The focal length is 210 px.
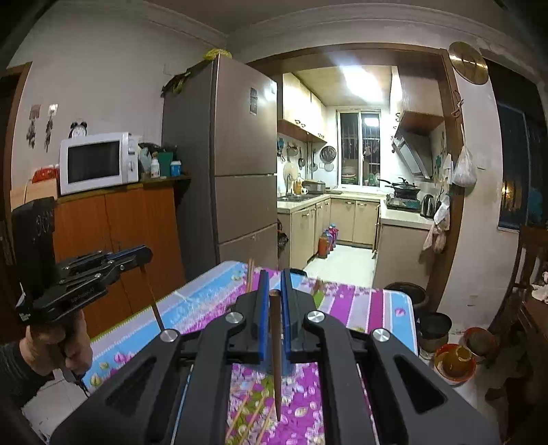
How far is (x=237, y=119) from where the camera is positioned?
102.5cm

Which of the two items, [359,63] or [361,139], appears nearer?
[359,63]

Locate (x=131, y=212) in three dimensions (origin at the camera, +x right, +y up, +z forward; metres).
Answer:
(-0.692, 0.069, 0.843)

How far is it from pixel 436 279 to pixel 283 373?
1522mm

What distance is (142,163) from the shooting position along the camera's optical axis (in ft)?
2.900

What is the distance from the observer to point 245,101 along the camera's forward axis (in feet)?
3.409

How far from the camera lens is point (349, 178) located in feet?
11.262

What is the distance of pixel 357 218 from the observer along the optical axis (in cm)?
298.7

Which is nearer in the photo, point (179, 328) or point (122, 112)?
point (179, 328)

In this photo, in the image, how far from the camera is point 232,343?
0.068m

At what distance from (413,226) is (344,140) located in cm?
242.7

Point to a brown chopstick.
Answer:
(275,356)

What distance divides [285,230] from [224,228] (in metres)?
0.952

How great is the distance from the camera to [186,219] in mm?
1187

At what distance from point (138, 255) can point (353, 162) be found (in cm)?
367.1

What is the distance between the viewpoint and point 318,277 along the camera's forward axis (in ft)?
7.444

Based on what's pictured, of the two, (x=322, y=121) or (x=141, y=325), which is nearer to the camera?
(x=141, y=325)

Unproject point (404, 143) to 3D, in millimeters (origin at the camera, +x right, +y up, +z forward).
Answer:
(1485, 950, 1949)
